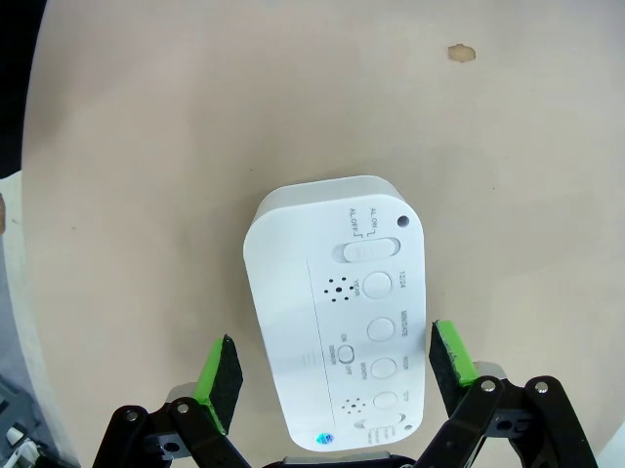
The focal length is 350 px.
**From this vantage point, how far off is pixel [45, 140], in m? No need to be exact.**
0.16 m

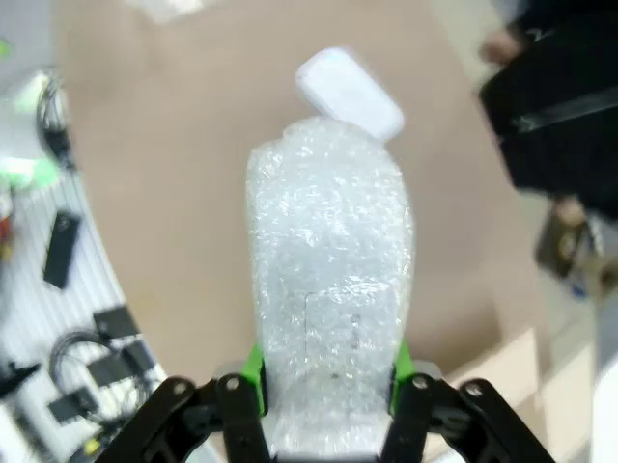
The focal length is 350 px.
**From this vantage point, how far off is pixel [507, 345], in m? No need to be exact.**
0.36 m

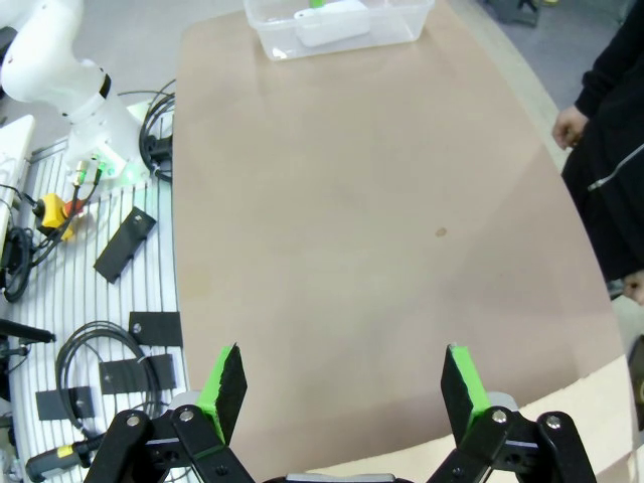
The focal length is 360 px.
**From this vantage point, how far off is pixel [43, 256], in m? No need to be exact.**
0.60 m

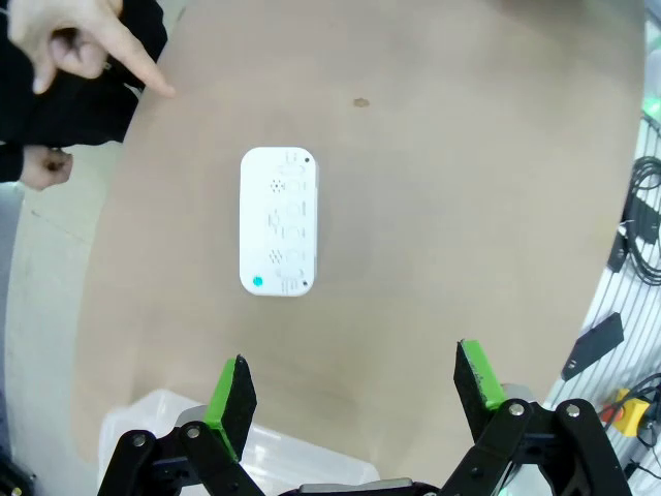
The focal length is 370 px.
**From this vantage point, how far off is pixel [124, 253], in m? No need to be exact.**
0.39 m

